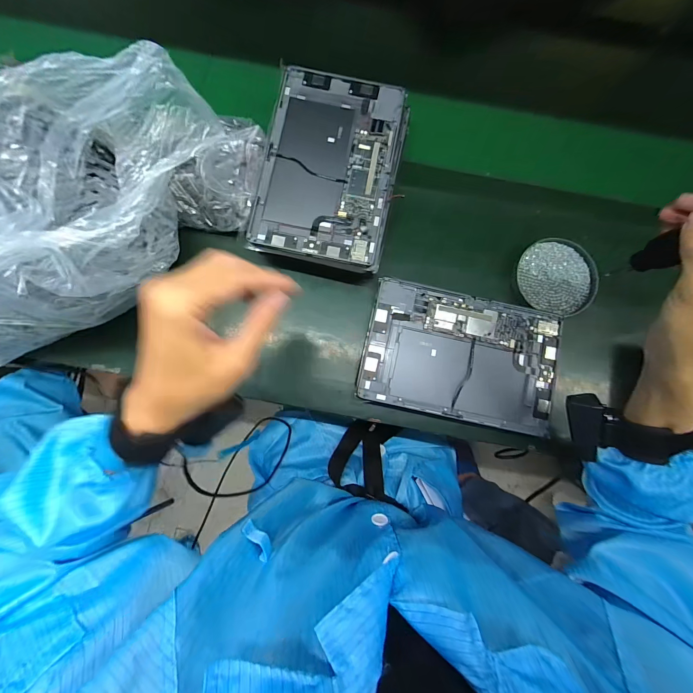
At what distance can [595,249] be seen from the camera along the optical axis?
0.518 m

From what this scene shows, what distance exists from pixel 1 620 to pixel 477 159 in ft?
2.744

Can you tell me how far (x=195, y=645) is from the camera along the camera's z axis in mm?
189

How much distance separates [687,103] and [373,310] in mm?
527

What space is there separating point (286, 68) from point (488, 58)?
36.5 cm

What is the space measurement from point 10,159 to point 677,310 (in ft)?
1.998

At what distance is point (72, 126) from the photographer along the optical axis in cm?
31.5

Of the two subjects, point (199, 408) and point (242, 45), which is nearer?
point (199, 408)

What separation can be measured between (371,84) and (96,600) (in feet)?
2.041

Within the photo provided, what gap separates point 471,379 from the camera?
438mm

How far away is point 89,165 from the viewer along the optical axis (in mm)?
352

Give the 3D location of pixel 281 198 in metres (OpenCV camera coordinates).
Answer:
(-0.089, -0.202, 0.434)

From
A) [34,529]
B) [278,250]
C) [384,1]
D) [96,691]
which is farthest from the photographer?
[384,1]

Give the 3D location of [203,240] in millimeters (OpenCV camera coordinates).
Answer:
(-221, -164, 489)

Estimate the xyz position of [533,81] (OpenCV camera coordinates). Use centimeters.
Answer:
(30.4, -43.2, 51.6)

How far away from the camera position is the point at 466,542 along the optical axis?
12.01 inches

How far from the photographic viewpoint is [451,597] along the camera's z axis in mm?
219

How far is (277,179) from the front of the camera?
17.15 inches

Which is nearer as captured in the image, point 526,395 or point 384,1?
point 526,395

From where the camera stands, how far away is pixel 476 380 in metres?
0.436

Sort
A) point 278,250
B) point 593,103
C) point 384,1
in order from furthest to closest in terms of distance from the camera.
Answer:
1. point 384,1
2. point 593,103
3. point 278,250

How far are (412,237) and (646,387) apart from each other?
1.197 ft

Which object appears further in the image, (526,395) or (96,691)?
(526,395)
